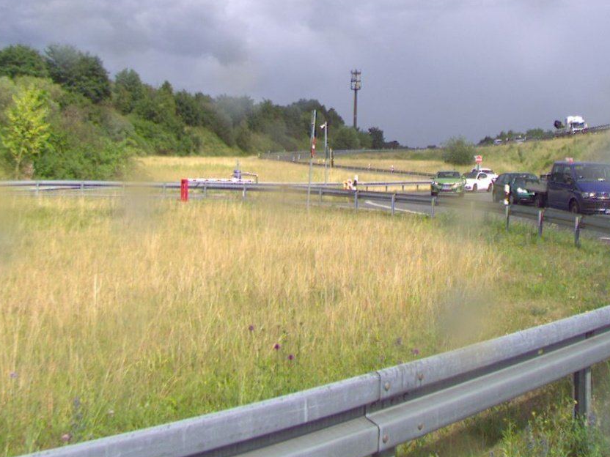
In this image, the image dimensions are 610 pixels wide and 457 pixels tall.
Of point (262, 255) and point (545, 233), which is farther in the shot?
point (545, 233)

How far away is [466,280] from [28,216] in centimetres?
2002

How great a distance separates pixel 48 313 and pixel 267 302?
2.99m

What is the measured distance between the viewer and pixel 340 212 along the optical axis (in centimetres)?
2693

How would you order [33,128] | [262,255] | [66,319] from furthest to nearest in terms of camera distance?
[33,128] → [262,255] → [66,319]

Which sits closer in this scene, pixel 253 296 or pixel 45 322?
pixel 45 322

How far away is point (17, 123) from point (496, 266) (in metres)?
47.4

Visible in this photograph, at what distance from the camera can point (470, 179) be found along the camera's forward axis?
49.9 metres

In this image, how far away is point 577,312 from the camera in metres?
9.01

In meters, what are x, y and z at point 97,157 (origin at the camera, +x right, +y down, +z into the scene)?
(-15.94, -5.27, 55.88)

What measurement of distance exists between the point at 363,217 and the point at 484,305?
1616 centimetres

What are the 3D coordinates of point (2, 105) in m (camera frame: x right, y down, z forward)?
(-21.43, -8.47, 51.50)

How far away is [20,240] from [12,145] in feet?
110

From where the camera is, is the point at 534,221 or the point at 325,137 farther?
the point at 325,137

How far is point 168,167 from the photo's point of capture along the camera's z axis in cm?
7750

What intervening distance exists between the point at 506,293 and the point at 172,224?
623 inches

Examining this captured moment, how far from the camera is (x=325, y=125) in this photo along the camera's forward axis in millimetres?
37268

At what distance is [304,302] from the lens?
31.6 ft

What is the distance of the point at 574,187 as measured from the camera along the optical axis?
24.6 metres

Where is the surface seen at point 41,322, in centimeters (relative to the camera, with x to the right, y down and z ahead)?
(-338, 116, 947)

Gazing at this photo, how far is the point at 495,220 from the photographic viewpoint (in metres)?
22.0

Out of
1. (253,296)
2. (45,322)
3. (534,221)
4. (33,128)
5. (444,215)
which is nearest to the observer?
(45,322)

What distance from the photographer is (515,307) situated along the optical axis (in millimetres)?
9624
